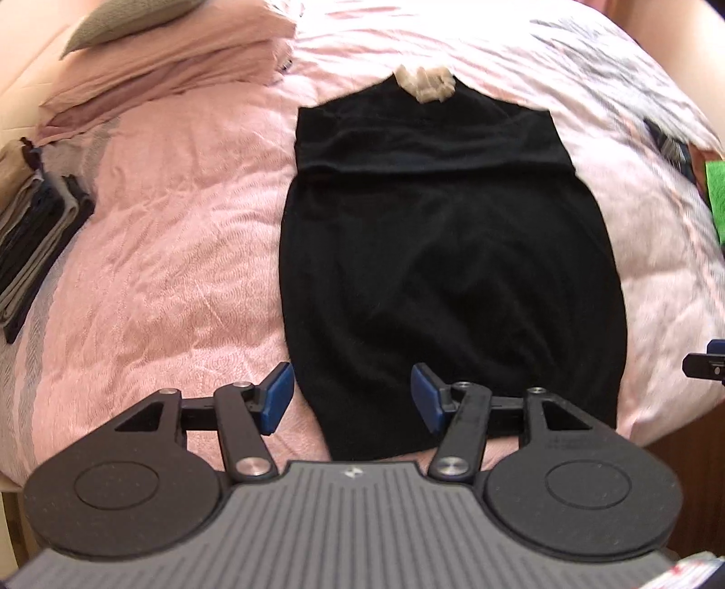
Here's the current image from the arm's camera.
The image puts the surface at x=412, y=267 at a depth of 34.8 cm.
From the camera's viewpoint, the farther of the surface at x=318, y=258 and the surface at x=388, y=402 is the surface at x=318, y=258.
Of the surface at x=357, y=426 and the surface at x=230, y=204, the more remote from the camera is the surface at x=230, y=204.
The z-distance from the camera to the surface at x=163, y=279 is 38.0 cm.
The surface at x=300, y=266 has a depth from the camera of 36.6 cm.
Straight-line distance, the surface at x=230, y=204 to the surface at x=412, y=267: 26.2 cm.
From the surface at x=163, y=279 to the surface at x=357, y=426 it is 29.6 cm.
